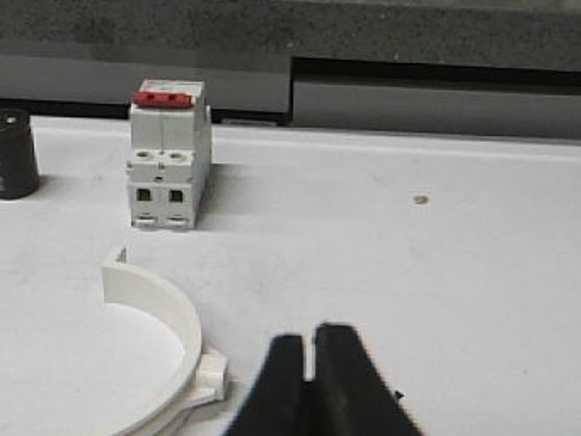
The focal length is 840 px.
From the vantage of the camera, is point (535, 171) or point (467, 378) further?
point (535, 171)

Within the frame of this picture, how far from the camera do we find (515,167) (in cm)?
55.0

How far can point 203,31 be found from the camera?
0.54 m

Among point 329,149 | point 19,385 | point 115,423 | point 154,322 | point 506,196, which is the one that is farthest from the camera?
point 329,149

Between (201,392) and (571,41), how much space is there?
33.2 centimetres

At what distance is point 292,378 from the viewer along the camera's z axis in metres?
0.10

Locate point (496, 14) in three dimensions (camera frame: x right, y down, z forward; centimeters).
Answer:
(13.0, -12.8, 52.1)

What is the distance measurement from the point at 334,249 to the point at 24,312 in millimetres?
163

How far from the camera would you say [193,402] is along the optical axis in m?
0.35

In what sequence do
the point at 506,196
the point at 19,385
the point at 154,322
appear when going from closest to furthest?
the point at 19,385, the point at 154,322, the point at 506,196

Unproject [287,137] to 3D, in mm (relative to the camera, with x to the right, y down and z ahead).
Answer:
(-2, -56, 578)

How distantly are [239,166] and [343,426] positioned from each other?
45.8 cm

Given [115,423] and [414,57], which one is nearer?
[115,423]

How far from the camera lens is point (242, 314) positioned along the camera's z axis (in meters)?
0.42

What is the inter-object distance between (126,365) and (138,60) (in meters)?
0.25

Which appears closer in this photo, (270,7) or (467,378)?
(467,378)

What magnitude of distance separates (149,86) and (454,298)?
0.680 ft

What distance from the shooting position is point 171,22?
1.773 feet

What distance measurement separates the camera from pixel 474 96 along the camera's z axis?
574 millimetres

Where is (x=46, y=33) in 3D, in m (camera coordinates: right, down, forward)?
(-0.161, -0.122, 0.552)

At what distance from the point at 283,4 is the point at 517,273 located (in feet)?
0.73

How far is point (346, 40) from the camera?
0.54m

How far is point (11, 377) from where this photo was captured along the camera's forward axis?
37.7cm
